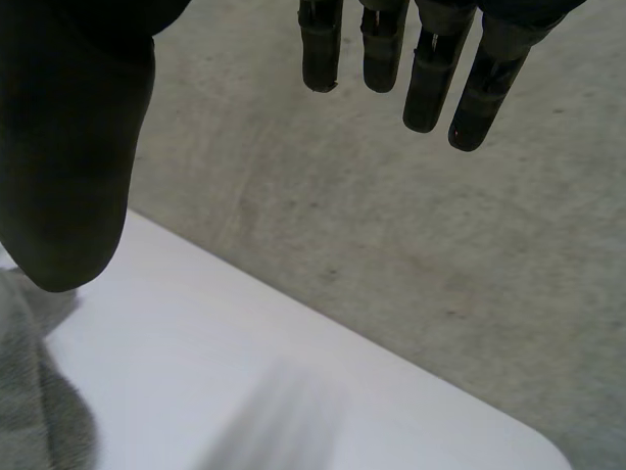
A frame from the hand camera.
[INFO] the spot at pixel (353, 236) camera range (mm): 671
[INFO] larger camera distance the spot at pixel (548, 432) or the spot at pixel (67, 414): spot at pixel (548, 432)
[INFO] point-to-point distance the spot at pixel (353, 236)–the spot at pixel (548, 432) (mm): 440
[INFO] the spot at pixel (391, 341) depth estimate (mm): 688
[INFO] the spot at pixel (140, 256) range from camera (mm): 630
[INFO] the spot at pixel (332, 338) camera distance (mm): 646
